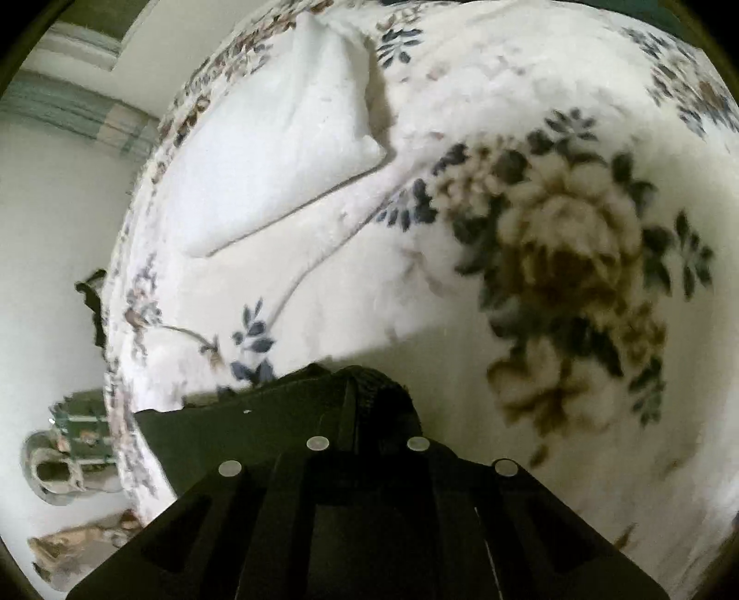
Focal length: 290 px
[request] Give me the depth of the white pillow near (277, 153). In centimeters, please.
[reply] approx. 20 cm
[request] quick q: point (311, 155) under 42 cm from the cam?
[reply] yep
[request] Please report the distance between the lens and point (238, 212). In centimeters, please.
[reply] approx. 24 cm
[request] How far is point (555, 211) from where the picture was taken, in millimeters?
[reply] approx. 132 mm
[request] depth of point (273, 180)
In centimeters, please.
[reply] approx. 21 cm
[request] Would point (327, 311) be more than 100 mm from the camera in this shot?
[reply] yep
